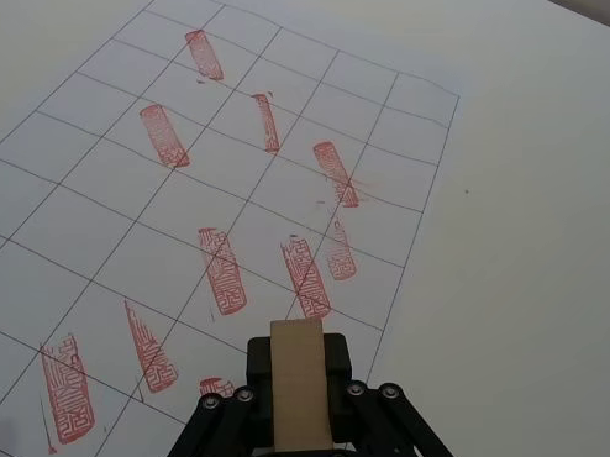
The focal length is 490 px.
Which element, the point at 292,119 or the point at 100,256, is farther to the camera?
the point at 292,119

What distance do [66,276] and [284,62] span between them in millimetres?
157

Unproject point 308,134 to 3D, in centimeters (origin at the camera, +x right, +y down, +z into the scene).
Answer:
(0.1, -4.9, 25.0)

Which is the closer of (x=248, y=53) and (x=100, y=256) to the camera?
(x=100, y=256)

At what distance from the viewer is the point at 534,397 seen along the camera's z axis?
0.20 metres

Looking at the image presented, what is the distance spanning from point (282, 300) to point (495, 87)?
17.4cm

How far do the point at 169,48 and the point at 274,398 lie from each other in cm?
19.6

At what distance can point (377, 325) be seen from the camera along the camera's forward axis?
0.688 ft

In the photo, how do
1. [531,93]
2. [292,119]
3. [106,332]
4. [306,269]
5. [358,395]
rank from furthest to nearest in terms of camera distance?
[531,93]
[292,119]
[306,269]
[106,332]
[358,395]

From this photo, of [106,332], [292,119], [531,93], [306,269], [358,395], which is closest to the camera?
[358,395]

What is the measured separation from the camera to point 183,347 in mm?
193

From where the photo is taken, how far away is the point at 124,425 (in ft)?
0.58

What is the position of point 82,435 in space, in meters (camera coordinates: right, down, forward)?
(-0.081, 0.075, 0.172)

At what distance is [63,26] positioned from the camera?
25.8 centimetres

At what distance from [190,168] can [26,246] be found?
0.08 m

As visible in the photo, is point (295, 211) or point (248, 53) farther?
point (248, 53)

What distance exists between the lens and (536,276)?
0.23 metres

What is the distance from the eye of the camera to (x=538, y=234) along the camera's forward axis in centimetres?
24.1

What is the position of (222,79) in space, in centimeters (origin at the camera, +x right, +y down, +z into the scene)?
(-4.4, -7.9, 25.7)

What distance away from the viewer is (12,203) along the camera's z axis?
0.690 feet

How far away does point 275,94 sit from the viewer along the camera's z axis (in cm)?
25.7

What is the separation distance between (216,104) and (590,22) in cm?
24.8

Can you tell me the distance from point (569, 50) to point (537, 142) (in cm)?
8.3
